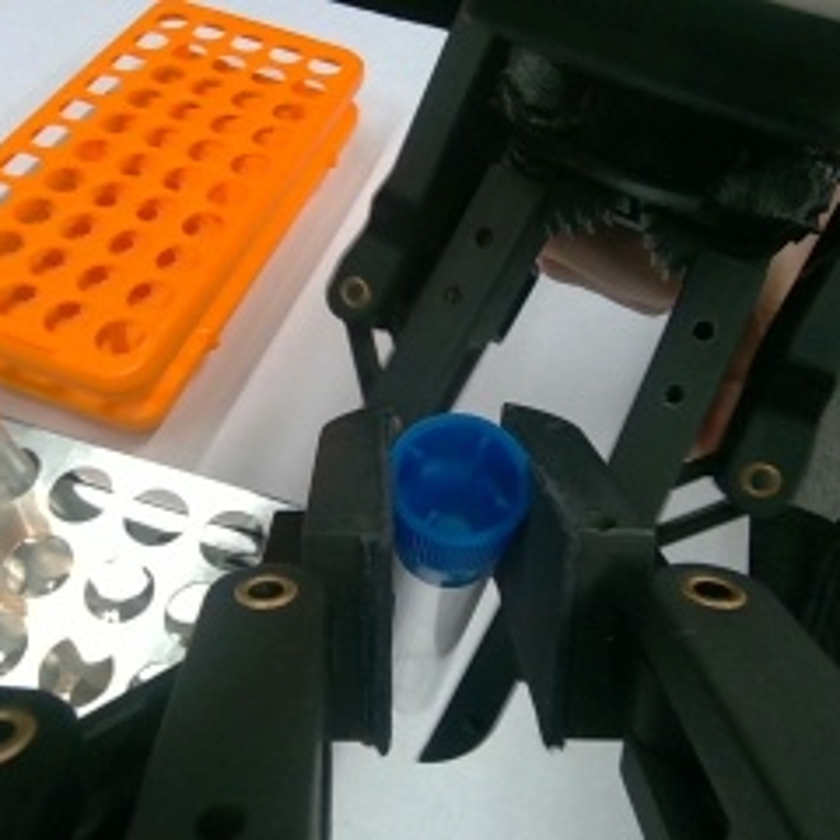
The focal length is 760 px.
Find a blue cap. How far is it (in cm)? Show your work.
Position in the image: (460, 463)
Edges: (462, 414), (462, 586)
Span in pixels = 586 - 414 = 172 px
Real span ≈ 2.2 cm
Distance = focal length · real span / span in pixels = 760 · 2.2 / 172 = 9.7 cm
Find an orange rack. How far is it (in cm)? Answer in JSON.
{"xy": [78, 264], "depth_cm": 30.4}
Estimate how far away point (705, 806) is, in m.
0.063
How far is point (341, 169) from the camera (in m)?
0.421
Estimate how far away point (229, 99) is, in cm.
37.1
